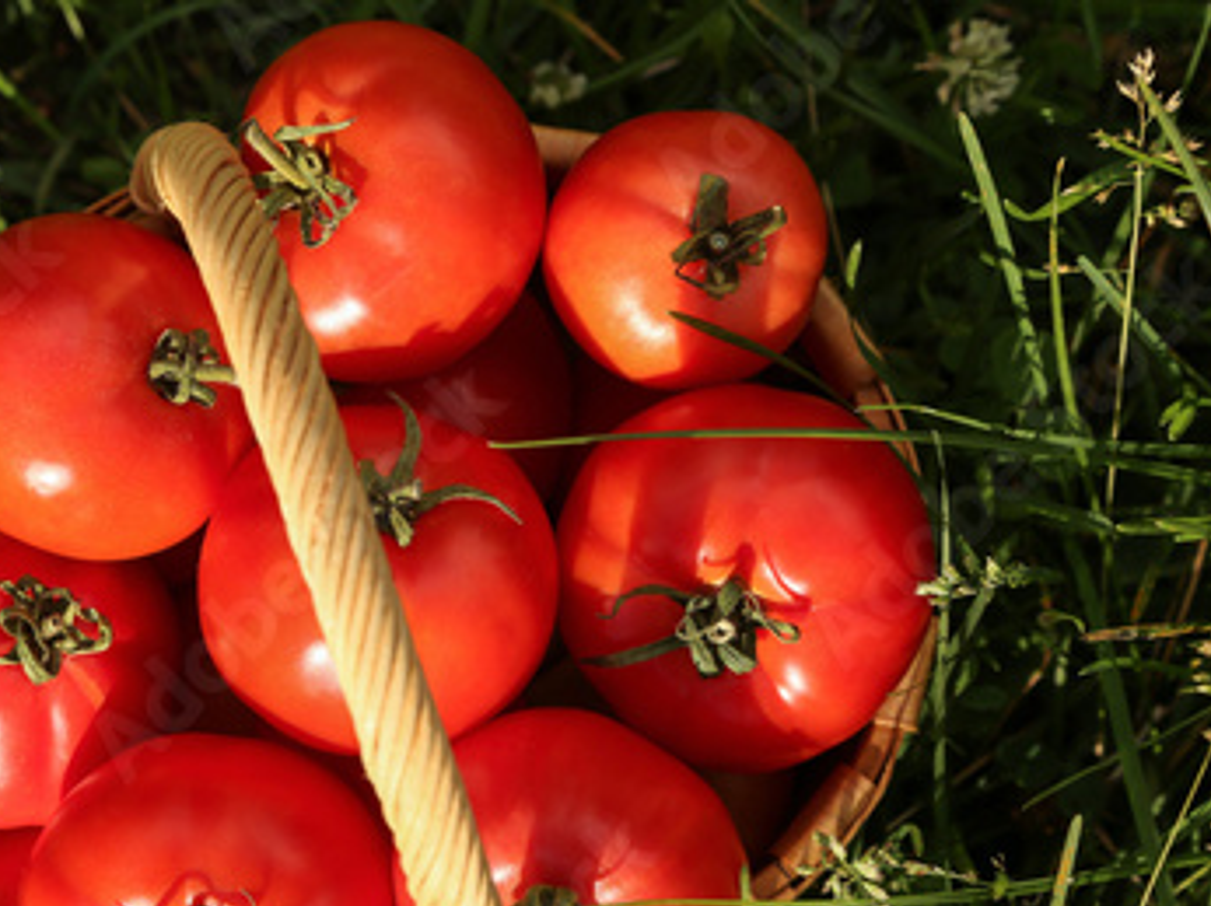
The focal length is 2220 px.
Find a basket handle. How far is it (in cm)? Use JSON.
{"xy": [355, 613], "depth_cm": 38.9}
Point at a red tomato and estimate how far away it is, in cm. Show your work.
Pixel: (764, 568)
Opposite edges: (701, 390), (789, 764)
Size in the image = √((789 − 701)² + (764 − 390)²) = 384 px
Real size ≈ 7.8 cm
Distance = focal length × real size / size in the image = 2220 × 7.8 / 384 = 45.1 cm
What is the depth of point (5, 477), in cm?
44.6
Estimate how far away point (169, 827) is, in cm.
43.3
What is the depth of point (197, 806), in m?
0.44
